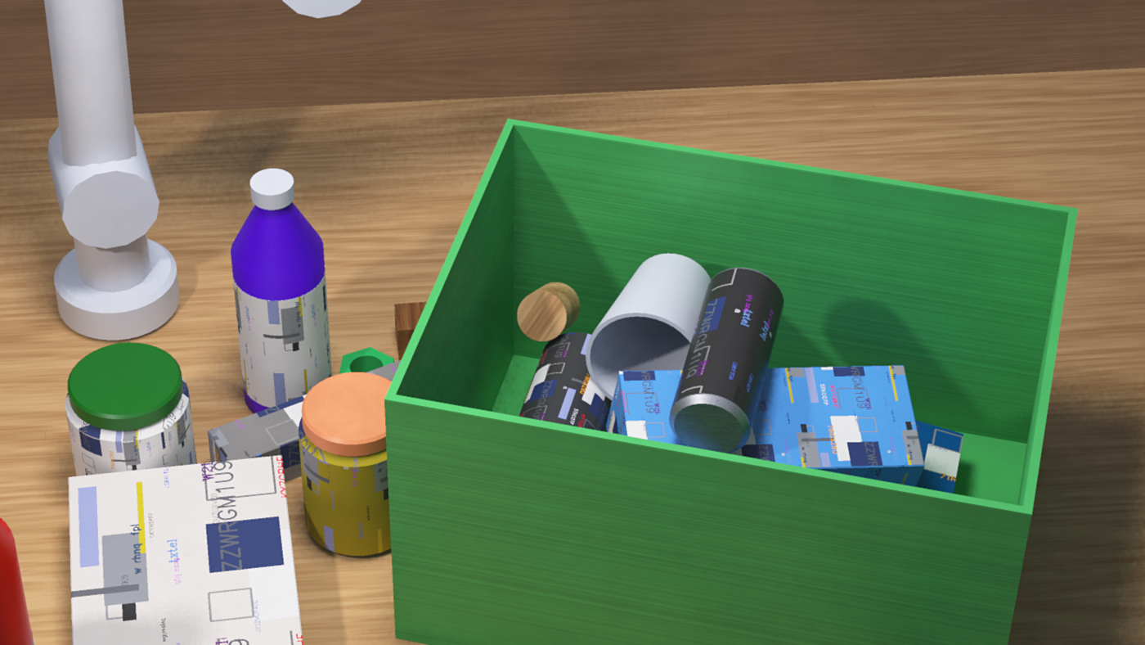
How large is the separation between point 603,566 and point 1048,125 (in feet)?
2.423

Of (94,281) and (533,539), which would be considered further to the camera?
(94,281)

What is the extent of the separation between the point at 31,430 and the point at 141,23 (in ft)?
5.329

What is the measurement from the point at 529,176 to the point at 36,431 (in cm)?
40.9

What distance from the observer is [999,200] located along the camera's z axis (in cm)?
174.1

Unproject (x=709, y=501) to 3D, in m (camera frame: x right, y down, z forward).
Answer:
(0.084, 0.110, 1.573)

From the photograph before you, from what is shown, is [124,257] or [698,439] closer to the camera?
[698,439]

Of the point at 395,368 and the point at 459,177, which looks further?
the point at 459,177

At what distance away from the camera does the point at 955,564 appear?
1.557 meters

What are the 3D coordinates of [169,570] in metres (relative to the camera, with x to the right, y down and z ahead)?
(-0.268, 0.165, 1.700)

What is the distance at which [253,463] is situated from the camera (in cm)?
177.8

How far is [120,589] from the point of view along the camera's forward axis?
1.687m

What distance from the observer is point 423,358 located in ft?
5.395

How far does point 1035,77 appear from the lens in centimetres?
222.7

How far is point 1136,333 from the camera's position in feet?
6.476

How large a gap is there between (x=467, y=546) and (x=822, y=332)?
34.9cm

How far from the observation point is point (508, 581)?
166.4 centimetres
